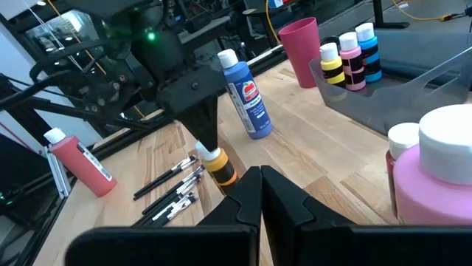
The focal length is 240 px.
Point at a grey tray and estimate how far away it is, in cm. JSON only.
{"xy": [423, 56], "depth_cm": 37.7}
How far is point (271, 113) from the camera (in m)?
0.511
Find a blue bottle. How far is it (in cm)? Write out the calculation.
Pixel: (241, 87)
Edge pixels: (225, 50), (263, 137)
Size in pixels = sqrt((263 - 225)^2 + (137 - 50)^2) = 95 px
Actual size ≈ 16.6 cm
Depth = focal length * actual size / size in pixels = 240 * 16.6 / 95 = 41.9 cm
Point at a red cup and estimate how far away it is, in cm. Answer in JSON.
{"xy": [299, 34], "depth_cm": 46.1}
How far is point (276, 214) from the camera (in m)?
0.075
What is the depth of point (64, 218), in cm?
50.5
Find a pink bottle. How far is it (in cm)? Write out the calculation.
Pixel: (68, 148)
Edge pixels: (49, 130), (108, 190)
Size in pixels = sqrt((108 - 49)^2 + (190 - 130)^2) = 84 px
Actual size ≈ 16.3 cm
Depth = focal length * actual size / size in pixels = 240 * 16.3 / 84 = 46.6 cm
